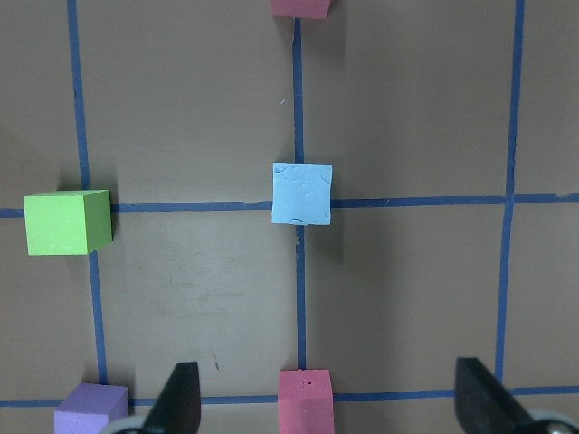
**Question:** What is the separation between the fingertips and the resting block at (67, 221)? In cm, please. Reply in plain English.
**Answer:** My estimate: 35.8 cm.

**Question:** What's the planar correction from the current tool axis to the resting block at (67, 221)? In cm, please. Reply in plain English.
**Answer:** The gripper should go 24.0 cm left and 2.4 cm up.

